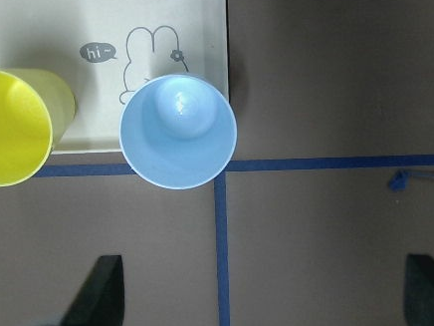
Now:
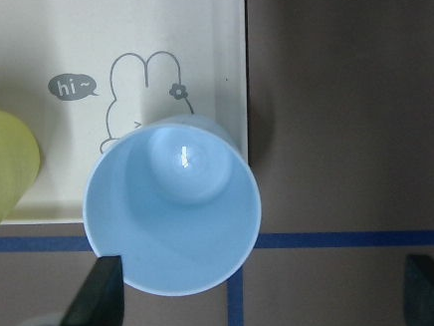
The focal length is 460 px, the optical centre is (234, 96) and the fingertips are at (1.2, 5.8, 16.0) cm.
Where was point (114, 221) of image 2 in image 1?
[135, 143]
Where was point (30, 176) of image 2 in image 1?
[70, 118]
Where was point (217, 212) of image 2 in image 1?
[207, 141]
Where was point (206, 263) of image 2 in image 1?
[198, 171]
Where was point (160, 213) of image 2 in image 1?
[166, 142]
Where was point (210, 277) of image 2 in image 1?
[204, 178]
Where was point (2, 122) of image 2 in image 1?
[50, 77]
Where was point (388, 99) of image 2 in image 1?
[331, 61]
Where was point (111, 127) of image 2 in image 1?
[127, 82]
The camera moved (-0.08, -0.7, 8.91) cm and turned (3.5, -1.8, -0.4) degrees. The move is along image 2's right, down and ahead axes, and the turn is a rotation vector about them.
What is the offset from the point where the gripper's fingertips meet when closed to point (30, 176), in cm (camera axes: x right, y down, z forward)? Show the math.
Match in image 1: (70, 118)
Lens distortion: small
Corrected for the turn = (70, 118) rotated by (-3.5, 1.8, 0.4) degrees = (85, 145)
Disparity in x = 85 − 30 = 55 px
Pixels from centre = 85 − 234 = -149 px
Depth = (focal length × move right − pixels from centre × move ahead) / disparity = (460 × (-0.08) − (-149) × 8.91) / 55 = (-36.8 − (-1327.59)) / 55 = 1290.79 / 55 = 23.5 cm
Right of the camera = (x − centre x) × depth / focal length = (30 − 234) × 23.5 / 460 = -10.4 cm
Down from the camera = (y − centre y) × depth / focal length = (176 − 96) × 23.5 / 460 = 4.1 cm
Offset = (right, down, depth) − fingertips = (-10.4, 4.1, 23.5) − (1.2, 5.8, 16.0) = (-11.6, -1.7, 7.5) cm
Between the fingers? no
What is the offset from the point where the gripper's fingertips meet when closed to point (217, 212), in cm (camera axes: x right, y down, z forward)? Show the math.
Match in image 1: (207, 141)
Lens distortion: small
Corrected for the turn = (207, 141) rotated by (-3.5, 1.8, 0.4) degrees = (221, 169)
Disparity in y = 169 − 212 = -43 px
Pixels from centre = 169 − 96 = 73 px
Depth = (focal length × move down − pixels from centre × move ahead) / disparity = (460 × (-0.7) − 73 × 8.91) / (-43) = (-322 − 650.43) / (-43) = -972.43 / (-43) = 22.6 cm
Right of the camera = (x − centre x) × depth / focal length = (217 − 234) × 22.6 / 460 = -0.8 cm
Down from the camera = (y − centre y) × depth / focal length = (212 − 96) × 22.6 / 460 = 5.7 cm
Offset = (right, down, depth) − fingertips = (-0.8, 5.7, 22.6) − (1.2, 5.8, 16.0) = (-2.0, -0.1, 6.6) cm
Between the fingers? no
